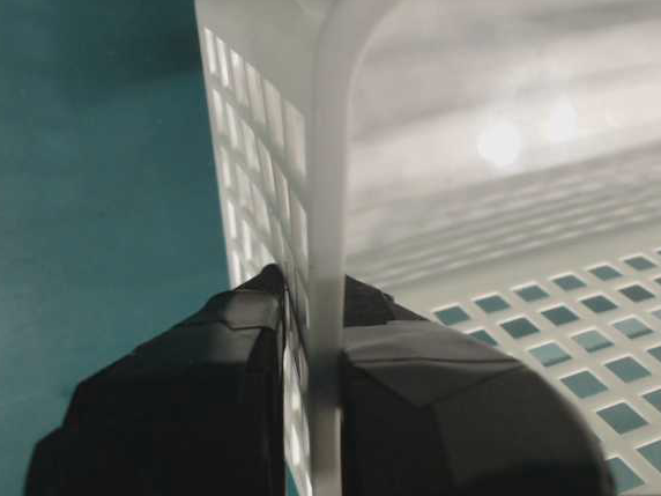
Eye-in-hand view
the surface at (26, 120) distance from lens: 220 mm
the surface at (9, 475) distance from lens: 264 mm
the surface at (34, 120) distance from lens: 221 mm
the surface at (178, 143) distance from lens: 241 mm
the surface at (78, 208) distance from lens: 237 mm
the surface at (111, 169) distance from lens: 236 mm
